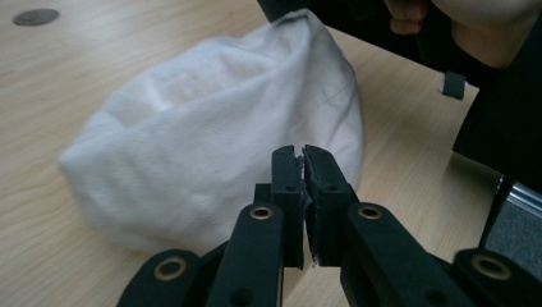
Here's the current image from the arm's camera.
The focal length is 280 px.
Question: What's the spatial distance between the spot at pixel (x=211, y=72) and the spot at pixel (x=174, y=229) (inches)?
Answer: The distance is about 4.5 inches.

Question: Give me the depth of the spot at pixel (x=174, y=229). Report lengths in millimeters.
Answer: Roughly 126 millimeters.

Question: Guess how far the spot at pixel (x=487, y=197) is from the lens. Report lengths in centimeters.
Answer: About 20.2 centimeters from the camera.

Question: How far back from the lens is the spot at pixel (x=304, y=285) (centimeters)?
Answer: Estimated at 15.8 centimeters.

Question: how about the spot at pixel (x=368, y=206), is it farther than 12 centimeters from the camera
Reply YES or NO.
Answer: NO

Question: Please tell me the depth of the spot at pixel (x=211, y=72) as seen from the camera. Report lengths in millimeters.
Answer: Roughly 194 millimeters from the viewpoint.

